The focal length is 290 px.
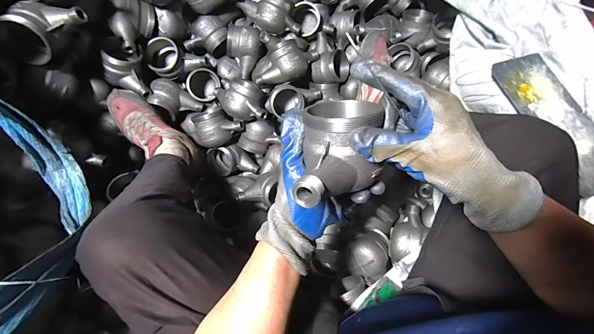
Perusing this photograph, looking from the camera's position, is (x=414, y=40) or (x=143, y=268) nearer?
(x=143, y=268)

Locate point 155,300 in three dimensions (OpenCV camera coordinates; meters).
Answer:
(-0.138, 0.131, 0.281)

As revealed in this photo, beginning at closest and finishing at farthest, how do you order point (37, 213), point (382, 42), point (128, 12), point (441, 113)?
point (441, 113) < point (37, 213) < point (128, 12) < point (382, 42)

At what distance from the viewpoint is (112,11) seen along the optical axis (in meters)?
0.568

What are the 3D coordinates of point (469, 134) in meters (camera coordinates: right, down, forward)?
(0.138, -0.026, 0.230)

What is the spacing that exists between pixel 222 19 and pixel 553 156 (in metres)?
0.689

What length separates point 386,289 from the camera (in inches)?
18.14

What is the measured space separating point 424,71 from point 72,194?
31.24 inches

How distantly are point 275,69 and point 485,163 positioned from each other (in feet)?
1.717

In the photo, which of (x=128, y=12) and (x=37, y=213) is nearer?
(x=37, y=213)

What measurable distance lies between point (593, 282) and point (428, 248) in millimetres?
212

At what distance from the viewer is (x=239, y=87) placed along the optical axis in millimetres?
627

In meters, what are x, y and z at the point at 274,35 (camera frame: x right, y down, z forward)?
(-0.055, -0.320, 0.699)

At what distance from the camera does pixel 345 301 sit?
0.481 metres

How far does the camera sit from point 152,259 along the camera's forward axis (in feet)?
0.947

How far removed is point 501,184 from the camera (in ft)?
0.743

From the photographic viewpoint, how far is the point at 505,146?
0.403 meters

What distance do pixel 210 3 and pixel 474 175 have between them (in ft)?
2.057

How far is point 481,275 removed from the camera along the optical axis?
36.7 cm

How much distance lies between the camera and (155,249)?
0.294 metres

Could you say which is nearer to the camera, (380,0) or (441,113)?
(441,113)

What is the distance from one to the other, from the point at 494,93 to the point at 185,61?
2.066 ft

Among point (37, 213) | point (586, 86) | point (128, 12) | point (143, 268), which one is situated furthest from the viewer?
point (128, 12)
